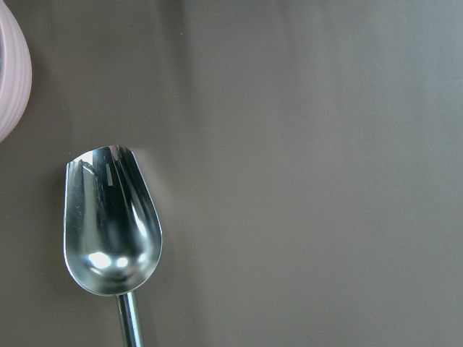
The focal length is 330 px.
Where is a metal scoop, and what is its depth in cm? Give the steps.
Location: (113, 235)
Edges: (64, 246), (161, 246)
Apparent span = 161 - 64 = 97 px
Real span: about 9.5 cm
Depth = focal length * real span / apparent span = 330 * 9.5 / 97 = 32.3 cm
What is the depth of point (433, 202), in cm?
35.5
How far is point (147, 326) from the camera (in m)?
0.367
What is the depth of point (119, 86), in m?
0.351
